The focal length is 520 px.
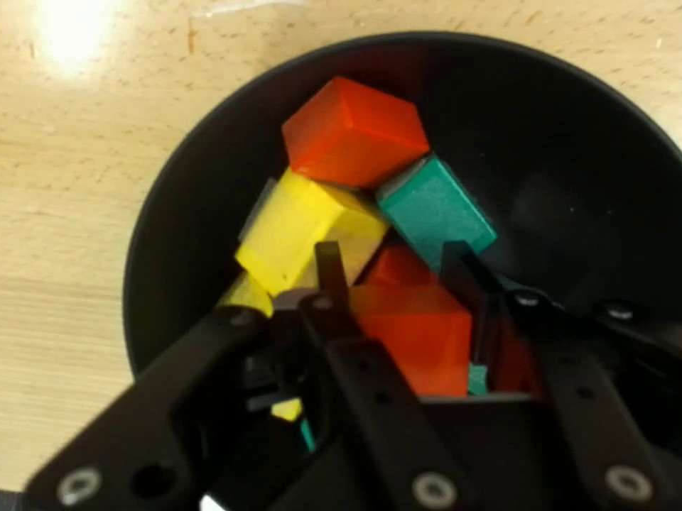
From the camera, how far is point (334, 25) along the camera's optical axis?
20.5 cm

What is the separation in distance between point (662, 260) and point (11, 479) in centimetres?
32.0

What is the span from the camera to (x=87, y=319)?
246 millimetres

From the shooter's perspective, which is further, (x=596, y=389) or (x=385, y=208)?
(x=385, y=208)

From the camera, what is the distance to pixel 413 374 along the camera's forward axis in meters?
0.150

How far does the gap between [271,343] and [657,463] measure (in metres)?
0.075

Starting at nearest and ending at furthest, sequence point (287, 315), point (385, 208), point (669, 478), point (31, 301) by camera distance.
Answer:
point (669, 478)
point (287, 315)
point (385, 208)
point (31, 301)

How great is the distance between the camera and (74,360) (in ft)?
0.830

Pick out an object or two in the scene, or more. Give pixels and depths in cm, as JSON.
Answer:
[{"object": "bowl", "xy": [606, 184], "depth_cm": 16.5}, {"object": "red block", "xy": [418, 347], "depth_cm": 14.9}]

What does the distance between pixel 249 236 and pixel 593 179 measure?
112mm

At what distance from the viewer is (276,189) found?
173 mm

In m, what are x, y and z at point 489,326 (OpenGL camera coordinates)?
(0.039, -0.019, -0.140)

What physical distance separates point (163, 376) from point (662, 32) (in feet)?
0.651

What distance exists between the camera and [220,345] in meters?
0.107

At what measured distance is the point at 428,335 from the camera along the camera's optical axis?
5.83 inches

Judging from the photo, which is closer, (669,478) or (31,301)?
(669,478)

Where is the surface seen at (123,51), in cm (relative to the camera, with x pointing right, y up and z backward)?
(-9.2, 8.6, -21.6)

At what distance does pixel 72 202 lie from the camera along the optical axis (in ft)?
0.770
